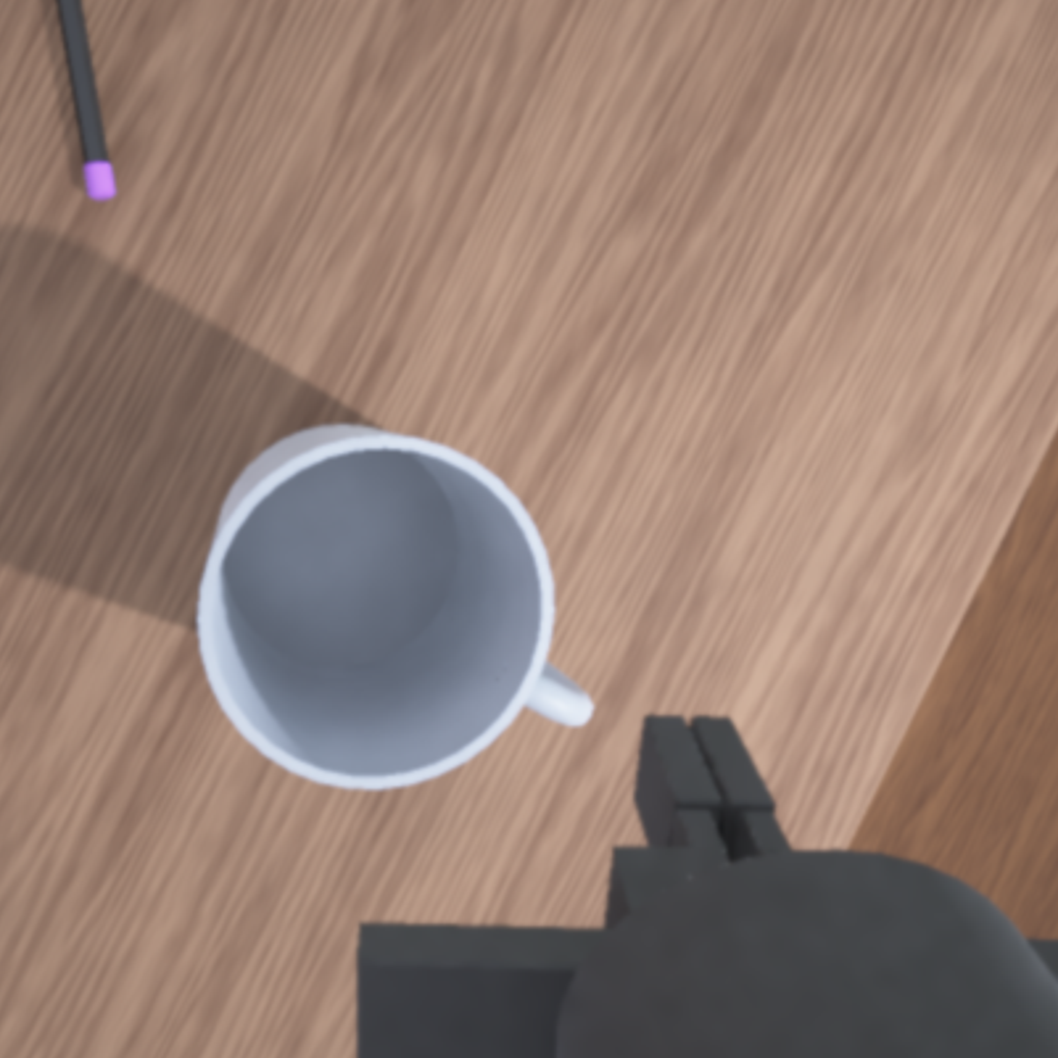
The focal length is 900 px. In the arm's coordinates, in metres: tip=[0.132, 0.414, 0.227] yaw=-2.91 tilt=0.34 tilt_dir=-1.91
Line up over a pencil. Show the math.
Pencil: pixel (75, 35)
Spot straight below the gripper: (449, 565)
Offset right in the image ≈ -0.129 m
Offset up in the image ≈ 0.175 m
Image right, in the arm's axes = (cos(yaw), sin(yaw)) = (cos(-2.91), sin(-2.91)) = (-0.973, -0.230)
Image up, in the arm's axes = (-sin(yaw), cos(yaw)) = (0.230, -0.973)
Move = offset right * image right + offset up * image up = -0.129 * (-0.973, -0.230) + 0.175 * (0.230, -0.973) = (0.166, -0.141) m
New position = tip + move = (0.132, 0.414) + (0.166, -0.141) = (0.298, 0.273) m
Length of the move = sqrt(0.166^2 + (-0.141)^2) = 0.218 m
Lined up to begin with (within 0.02 m)? 0.218 >= 0.02, so no
